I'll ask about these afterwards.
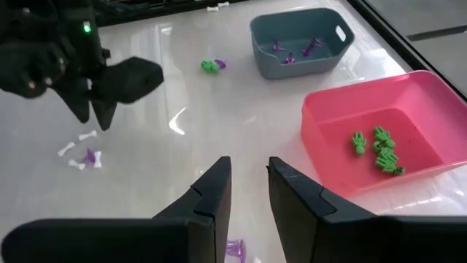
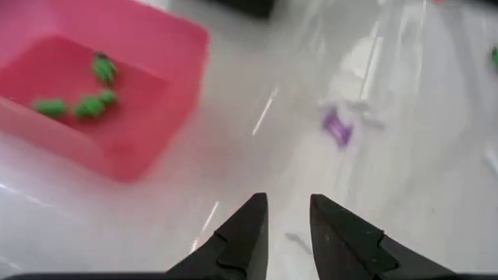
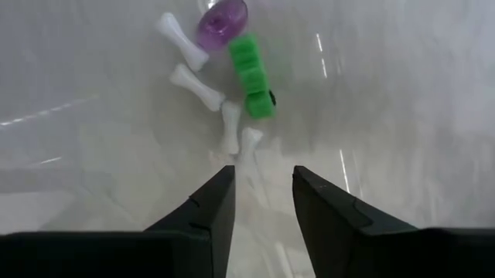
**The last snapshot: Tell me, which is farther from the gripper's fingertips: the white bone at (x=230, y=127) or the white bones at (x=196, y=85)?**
the white bones

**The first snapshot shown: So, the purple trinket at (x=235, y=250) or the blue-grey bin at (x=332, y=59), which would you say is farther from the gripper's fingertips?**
the blue-grey bin

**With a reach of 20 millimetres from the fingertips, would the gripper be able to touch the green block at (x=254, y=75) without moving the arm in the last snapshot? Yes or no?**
no

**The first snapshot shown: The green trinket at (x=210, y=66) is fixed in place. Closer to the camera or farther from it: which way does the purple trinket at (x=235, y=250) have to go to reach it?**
farther

